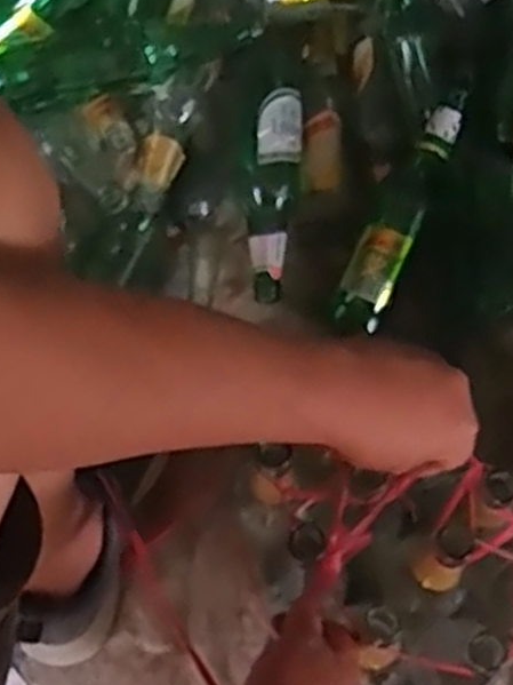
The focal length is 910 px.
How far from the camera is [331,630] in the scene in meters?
0.600

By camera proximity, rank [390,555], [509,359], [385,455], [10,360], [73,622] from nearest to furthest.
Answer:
[10,360], [385,455], [390,555], [73,622], [509,359]

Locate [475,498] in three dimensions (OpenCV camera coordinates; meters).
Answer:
(0.150, 0.106, 0.617)

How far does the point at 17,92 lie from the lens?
2.823ft

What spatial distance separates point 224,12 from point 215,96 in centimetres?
8.5

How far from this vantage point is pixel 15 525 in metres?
0.496

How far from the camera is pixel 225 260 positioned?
3.175 ft

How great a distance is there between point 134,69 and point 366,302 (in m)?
0.312

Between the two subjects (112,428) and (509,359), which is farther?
(509,359)

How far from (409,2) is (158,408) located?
0.667m

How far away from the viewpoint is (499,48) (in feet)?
3.053

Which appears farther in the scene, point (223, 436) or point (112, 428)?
point (223, 436)

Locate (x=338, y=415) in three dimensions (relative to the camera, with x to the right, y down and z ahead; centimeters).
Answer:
(4.4, 3.9, 48.7)

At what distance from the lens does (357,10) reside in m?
0.998

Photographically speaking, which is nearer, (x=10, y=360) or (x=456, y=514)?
(x=10, y=360)

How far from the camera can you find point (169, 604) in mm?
840

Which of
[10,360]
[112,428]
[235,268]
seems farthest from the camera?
[235,268]

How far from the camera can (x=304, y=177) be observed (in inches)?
36.23

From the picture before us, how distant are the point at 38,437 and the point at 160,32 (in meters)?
0.588

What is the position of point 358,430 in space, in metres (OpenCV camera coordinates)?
(0.056, 0.048, 0.500)

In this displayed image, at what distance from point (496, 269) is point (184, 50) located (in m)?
0.364

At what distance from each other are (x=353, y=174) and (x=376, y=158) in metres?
0.030

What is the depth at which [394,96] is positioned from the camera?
3.157ft
